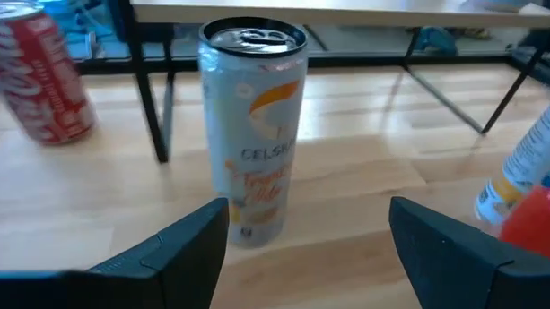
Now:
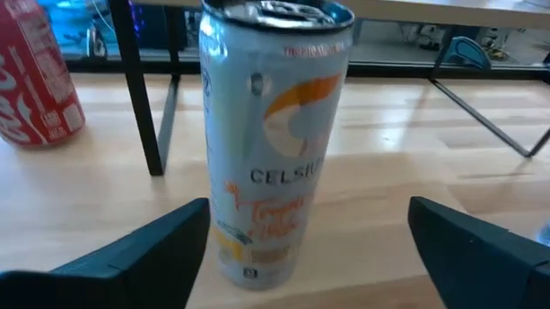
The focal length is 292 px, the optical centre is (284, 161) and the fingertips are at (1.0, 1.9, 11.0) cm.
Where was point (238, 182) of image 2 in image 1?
[232, 159]
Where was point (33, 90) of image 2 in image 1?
[55, 95]
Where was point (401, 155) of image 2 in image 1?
[373, 136]
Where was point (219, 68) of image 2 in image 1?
[215, 81]
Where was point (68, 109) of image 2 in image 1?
[83, 109]
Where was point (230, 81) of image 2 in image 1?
[223, 90]
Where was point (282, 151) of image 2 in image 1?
[263, 136]
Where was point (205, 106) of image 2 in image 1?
[205, 106]
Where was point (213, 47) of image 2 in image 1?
[210, 66]
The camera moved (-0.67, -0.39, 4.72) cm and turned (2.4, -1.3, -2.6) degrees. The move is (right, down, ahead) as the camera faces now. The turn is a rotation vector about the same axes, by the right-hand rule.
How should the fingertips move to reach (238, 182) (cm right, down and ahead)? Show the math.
In image 1: (232, 159)
Lens distortion: small
Corrected for the turn = (232, 159) rotated by (-2.4, 1.3, 2.6) degrees = (239, 169)
Parallax in y = 169 - 182 = -13 px
Pixels from centre = 169 - 161 = 8 px
Depth = (focal length * move down - pixels from centre * move ahead) / parallax = (292 * (-0.39) - 8 * 4.72) / (-13) = (-113.88 - 37.76) / (-13) = -151.64 / (-13) = 11.7 cm
Right of the camera = (x - centre x) * depth / focal length = (238 - 284) * 11.7 / 292 = -1.8 cm
Down from the camera = (y - centre y) * depth / focal length = (182 - 161) * 11.7 / 292 = 0.8 cm
Offset = (right, down, depth) - fingertips = (-1.8, 0.8, 11.7) - (1.0, 1.9, 11.0) = (-2.8, -1.1, 0.7) cm
Between the fingers? maybe
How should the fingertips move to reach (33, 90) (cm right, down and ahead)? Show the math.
In image 1: (55, 95)
Lens distortion: small
Corrected for the turn = (55, 95) rotated by (-2.4, 1.3, 2.6) degrees = (70, 99)
Parallax in x = 70 - 33 = 37 px
Pixels from centre = 70 - 284 = -214 px
Depth = (focal length * move right - pixels from centre * move ahead) / parallax = (292 * (-0.67) - (-214) * 4.72) / 37 = (-195.64 - (-1010.08)) / 37 = 814.44 / 37 = 22.0 cm
Right of the camera: about -19.2 cm
Down from the camera: about -5.4 cm
Offset = (right, down, depth) - fingertips = (-19.2, -5.4, 22.0) - (1.0, 1.9, 11.0) = (-20.2, -7.3, 11.0) cm
Between the fingers? no
